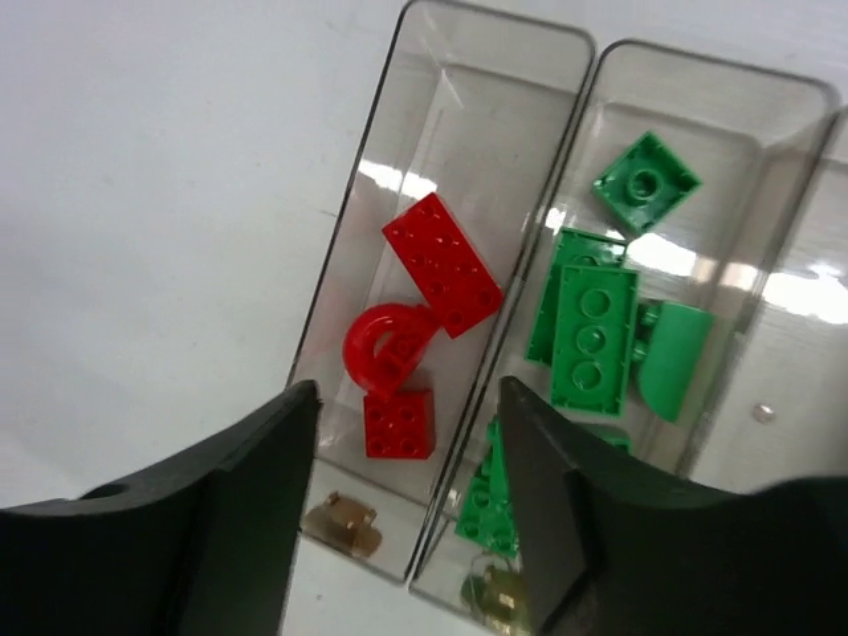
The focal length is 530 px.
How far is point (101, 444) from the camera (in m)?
0.331
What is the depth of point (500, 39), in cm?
25.2
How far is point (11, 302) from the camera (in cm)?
34.1
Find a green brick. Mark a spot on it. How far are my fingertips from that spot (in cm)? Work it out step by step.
Where the fingertips would meet: pixel (408, 389), depth ≈ 14.9 cm
Green brick: pixel (645, 182), depth ≈ 22.3 cm
Ahead = object depth − fingertip depth = 22.3 − 14.9 = 7.4 cm
Right of the fingertips ≈ 9.9 cm
Down from the fingertips ≈ -7.9 cm
Distance = √(ahead² + right² + down²) = √(7.4² + 9.9² + (-7.9)²) = 14.7 cm
